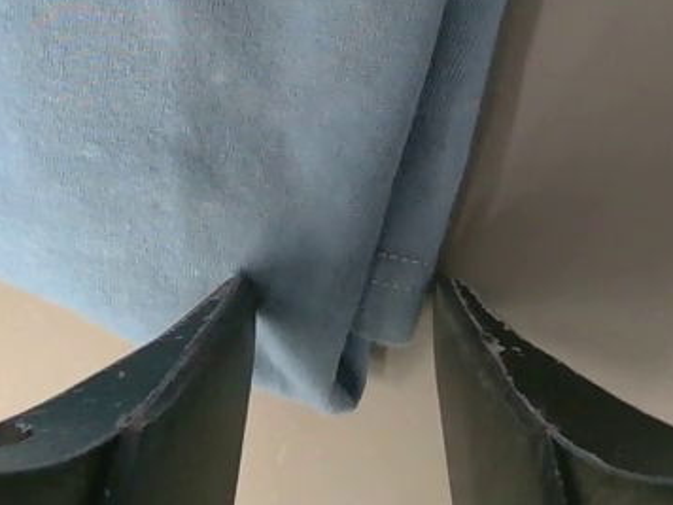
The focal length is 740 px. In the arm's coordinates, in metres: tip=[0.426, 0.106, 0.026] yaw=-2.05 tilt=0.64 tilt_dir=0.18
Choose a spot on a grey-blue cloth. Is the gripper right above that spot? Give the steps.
Grey-blue cloth: at (127, 12)
Going straight down, the gripper lands at: (342, 294)
Gap right in the image ≈ -0.035 m
Gap up in the image ≈ 0.055 m
Image right, in the arm's axes = (cos(yaw), sin(yaw)) = (cos(-2.05), sin(-2.05)) = (-0.461, -0.887)
Image up, in the arm's axes = (-sin(yaw), cos(yaw)) = (0.887, -0.461)
Move = gap right × image right + gap up × image up = -0.035 × (-0.461, -0.887) + 0.055 × (0.887, -0.461) = (0.065, 0.006) m
New position = tip + move = (0.426, 0.106) + (0.065, 0.006) = (0.491, 0.112) m
Distance to move = √(0.065² + 0.006²) = 0.065 m
Lined up (within 0.02 m)? 0.065 ≥ 0.02, so no
